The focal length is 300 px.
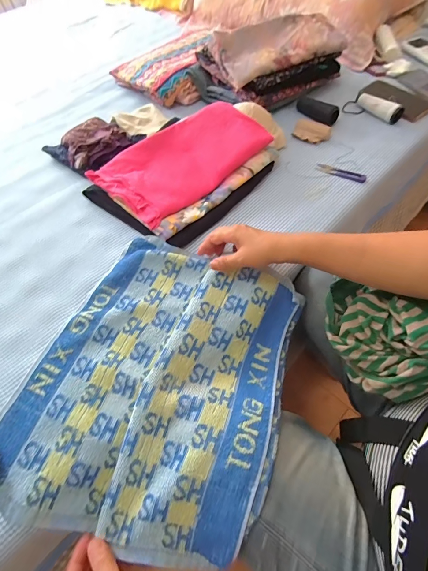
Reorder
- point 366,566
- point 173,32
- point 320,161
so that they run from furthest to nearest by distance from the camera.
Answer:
point 173,32 > point 320,161 > point 366,566

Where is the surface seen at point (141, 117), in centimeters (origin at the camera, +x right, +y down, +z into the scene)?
(-17.7, -40.9, 71.5)

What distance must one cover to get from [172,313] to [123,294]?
8.8 centimetres

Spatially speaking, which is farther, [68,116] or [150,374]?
[68,116]

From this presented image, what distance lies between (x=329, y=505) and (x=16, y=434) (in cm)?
37.9

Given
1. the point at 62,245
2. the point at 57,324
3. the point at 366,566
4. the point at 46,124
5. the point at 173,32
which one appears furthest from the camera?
the point at 173,32

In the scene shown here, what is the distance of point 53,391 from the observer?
0.400m

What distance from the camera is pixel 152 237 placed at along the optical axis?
20.59 inches

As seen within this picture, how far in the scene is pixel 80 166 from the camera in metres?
0.610

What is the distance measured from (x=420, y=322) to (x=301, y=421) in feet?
0.691

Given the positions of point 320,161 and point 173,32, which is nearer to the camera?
point 320,161

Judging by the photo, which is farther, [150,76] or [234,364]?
[150,76]

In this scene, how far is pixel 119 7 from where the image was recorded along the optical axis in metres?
1.196

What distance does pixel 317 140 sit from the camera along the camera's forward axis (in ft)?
2.172

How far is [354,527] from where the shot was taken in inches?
12.99

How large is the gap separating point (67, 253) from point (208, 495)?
433 mm

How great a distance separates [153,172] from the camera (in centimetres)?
56.6

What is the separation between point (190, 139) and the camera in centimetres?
60.0

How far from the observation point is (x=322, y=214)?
59.8 centimetres

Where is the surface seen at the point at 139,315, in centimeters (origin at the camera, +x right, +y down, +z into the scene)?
(-11.4, 4.6, 46.0)

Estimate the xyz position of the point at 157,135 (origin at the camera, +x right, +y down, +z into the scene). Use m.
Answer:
(-0.113, -0.302, 0.590)

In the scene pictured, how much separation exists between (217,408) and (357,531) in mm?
194

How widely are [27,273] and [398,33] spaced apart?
125.3cm
